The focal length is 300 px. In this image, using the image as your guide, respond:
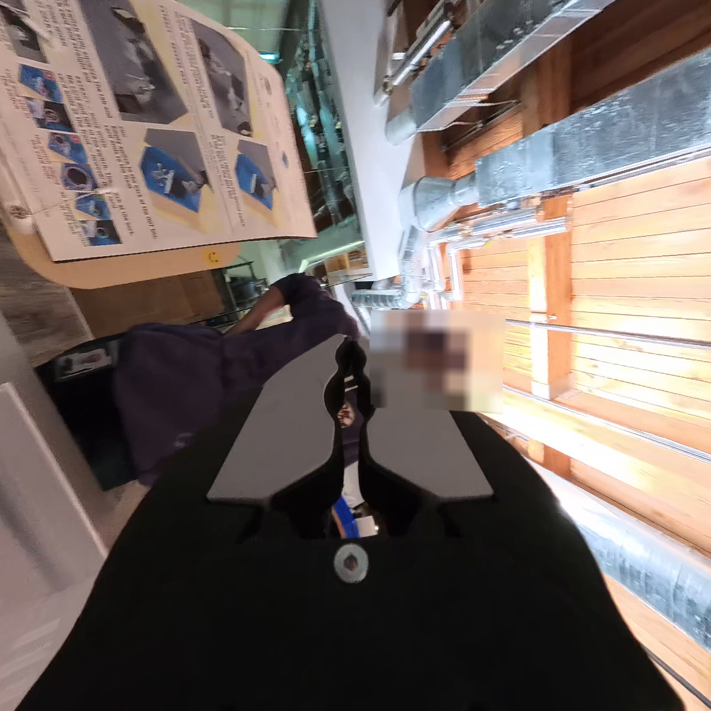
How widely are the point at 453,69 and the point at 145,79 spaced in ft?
7.596

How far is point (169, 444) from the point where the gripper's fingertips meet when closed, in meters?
0.602

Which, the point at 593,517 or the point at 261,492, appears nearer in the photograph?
the point at 261,492

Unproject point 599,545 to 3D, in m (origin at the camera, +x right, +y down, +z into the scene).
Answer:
(1.519, 1.185, 1.859)

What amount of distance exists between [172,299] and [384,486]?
2.804 m

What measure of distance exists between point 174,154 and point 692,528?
3.513 m

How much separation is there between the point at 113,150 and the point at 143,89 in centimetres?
8.7

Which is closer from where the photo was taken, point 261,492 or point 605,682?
point 605,682

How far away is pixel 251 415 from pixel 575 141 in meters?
2.134

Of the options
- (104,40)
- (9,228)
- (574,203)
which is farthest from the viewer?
(574,203)

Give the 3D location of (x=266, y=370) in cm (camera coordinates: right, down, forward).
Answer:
(-20.7, 3.4, 69.6)

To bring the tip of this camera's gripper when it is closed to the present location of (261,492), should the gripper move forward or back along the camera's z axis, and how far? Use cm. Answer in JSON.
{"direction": "back", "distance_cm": 8.0}

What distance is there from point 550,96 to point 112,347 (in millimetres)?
2727

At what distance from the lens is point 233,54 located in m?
0.431

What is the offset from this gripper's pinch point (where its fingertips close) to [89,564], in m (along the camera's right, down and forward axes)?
(-0.262, 0.214, 0.151)

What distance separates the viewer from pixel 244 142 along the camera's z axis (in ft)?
1.463

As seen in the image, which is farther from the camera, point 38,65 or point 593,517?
point 593,517

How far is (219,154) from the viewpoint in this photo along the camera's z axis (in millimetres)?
417

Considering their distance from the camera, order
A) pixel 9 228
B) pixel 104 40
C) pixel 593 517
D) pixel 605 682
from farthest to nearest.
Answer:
pixel 593 517
pixel 104 40
pixel 9 228
pixel 605 682

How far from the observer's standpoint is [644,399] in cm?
216.0

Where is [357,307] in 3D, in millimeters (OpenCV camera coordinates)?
(26, -607, 3806)

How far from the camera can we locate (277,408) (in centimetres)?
8.8

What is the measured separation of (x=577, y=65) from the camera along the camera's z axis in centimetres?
189.6

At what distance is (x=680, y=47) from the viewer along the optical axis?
1.510m

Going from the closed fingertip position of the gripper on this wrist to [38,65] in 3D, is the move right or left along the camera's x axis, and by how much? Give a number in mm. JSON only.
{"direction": "left", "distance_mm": 315}

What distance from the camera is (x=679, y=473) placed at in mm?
1649

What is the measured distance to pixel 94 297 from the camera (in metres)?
2.205
